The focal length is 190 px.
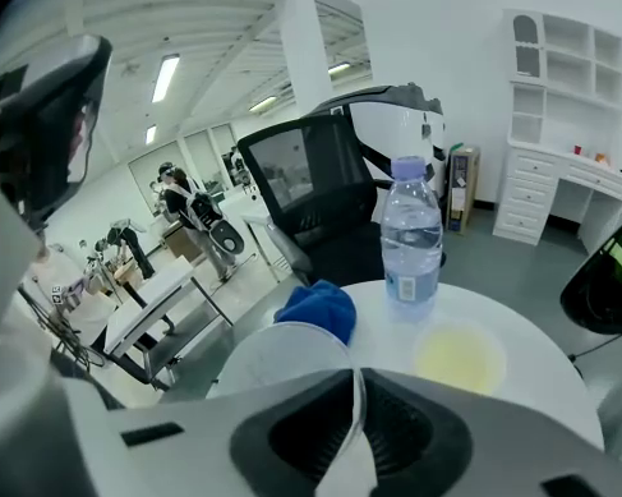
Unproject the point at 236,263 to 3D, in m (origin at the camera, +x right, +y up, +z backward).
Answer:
(-0.928, -0.176, -2.412)

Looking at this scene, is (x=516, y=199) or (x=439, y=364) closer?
(x=439, y=364)

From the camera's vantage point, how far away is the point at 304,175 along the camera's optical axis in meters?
0.76

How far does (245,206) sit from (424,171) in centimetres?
351.7

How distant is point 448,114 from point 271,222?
189.1 centimetres

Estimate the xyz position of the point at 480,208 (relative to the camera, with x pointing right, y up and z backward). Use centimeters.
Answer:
(171.6, 47.7, -150.5)

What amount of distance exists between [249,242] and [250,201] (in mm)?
995

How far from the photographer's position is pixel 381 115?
0.72 m

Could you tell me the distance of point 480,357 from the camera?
97 mm

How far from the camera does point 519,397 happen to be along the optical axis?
0.277 ft

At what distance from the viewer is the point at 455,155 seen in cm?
104.3

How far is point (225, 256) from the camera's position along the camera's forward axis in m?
2.30

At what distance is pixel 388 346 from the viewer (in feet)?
0.66

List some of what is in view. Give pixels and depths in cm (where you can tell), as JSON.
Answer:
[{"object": "clear cup", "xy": [276, 355]}, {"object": "yellow cup", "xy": [461, 359], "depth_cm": 10.5}, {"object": "table", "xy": [540, 369]}, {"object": "water bottle", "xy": [413, 233]}, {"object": "blue cloth", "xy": [317, 307], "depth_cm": 23.6}]

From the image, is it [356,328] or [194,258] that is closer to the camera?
[356,328]

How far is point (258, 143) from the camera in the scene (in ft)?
2.32

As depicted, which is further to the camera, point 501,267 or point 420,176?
point 501,267

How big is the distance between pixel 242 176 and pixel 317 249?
212.73 inches
